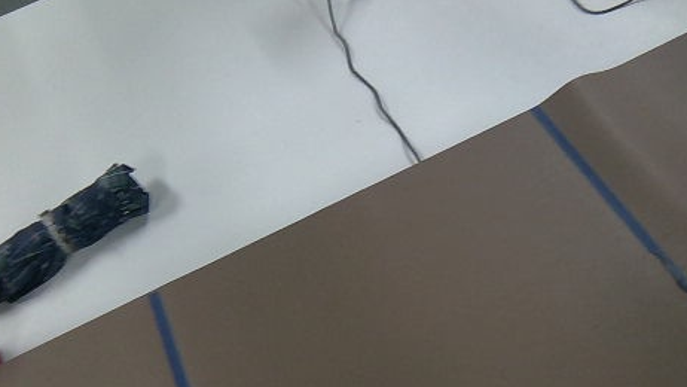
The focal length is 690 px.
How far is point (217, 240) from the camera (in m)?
0.777
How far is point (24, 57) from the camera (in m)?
0.981
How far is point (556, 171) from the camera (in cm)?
64.6
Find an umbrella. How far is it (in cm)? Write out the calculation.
Location: (17, 267)
Edges: (33, 225), (61, 267)
Size in pixels = sqrt((61 - 33)**2 + (267 - 225)**2) = 50 px
Real size ~ 5.3 cm
Distance from the camera = focal length * real size / size in pixels = 690 * 5.3 / 50 = 73.1 cm
